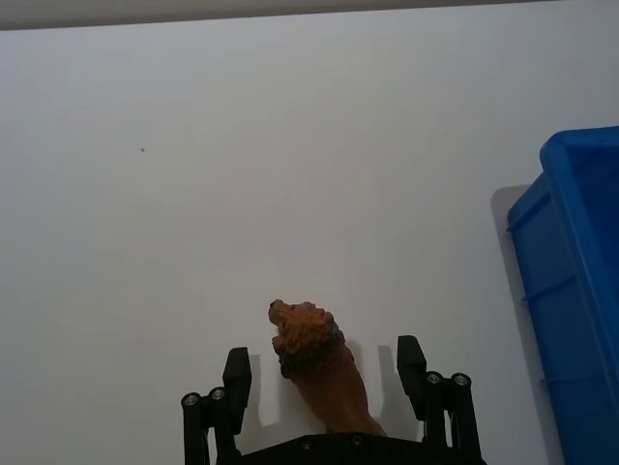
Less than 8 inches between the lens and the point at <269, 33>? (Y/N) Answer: N
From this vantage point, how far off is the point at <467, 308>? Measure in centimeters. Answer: About 22.5 centimeters
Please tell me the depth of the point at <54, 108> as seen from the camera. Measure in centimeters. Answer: About 27.1 centimeters
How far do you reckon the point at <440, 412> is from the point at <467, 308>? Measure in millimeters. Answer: About 94 millimeters
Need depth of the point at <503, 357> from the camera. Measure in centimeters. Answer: About 21.5 centimeters
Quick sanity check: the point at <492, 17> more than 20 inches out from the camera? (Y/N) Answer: N
